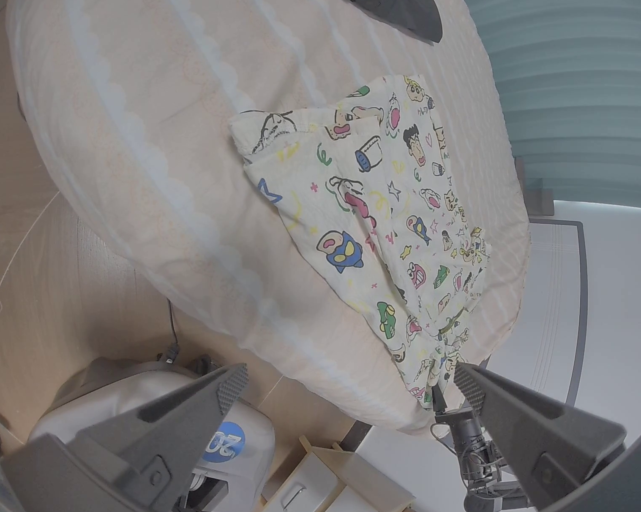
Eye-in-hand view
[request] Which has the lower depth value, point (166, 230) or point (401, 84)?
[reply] point (166, 230)
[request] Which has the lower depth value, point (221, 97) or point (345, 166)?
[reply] point (221, 97)
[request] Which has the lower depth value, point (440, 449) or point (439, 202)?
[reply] point (439, 202)
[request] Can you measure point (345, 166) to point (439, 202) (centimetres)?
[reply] 22.3 cm
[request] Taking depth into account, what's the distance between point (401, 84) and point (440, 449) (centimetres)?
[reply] 121.3 cm
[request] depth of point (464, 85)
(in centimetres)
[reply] 41.4 cm
